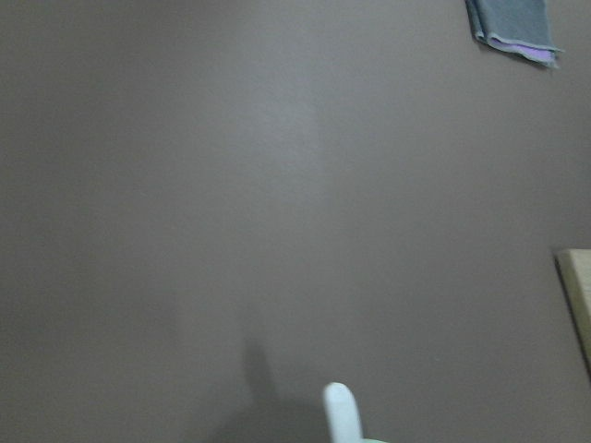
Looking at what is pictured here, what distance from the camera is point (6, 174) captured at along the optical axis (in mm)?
280

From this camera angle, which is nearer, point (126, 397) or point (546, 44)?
point (126, 397)

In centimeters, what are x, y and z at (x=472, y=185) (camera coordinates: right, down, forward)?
(17.2, -3.8, 41.9)

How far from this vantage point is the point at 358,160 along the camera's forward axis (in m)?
0.383

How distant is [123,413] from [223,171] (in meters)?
0.179

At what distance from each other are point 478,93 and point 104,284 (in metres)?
0.418

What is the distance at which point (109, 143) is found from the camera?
31.1 centimetres

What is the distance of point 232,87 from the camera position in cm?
36.3

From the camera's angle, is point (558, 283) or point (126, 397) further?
point (558, 283)

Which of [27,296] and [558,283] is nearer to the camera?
[27,296]

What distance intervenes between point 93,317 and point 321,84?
273 millimetres

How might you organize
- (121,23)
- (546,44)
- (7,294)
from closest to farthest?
(7,294) → (121,23) → (546,44)

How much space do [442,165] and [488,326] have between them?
0.503 ft

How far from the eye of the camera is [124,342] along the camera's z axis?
27.1 cm

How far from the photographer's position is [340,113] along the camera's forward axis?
39.3 centimetres

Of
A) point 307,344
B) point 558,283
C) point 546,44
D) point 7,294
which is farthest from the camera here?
point 546,44

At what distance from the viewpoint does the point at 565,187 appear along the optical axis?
1.530 ft

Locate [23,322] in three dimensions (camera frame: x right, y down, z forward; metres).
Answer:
(-0.163, 0.059, 0.257)

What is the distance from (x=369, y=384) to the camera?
31.7 centimetres

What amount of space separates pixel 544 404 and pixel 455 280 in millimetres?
127

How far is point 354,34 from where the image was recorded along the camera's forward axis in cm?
43.4

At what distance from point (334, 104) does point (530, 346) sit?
277mm

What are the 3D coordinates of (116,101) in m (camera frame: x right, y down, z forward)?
(-0.135, -0.093, 0.323)
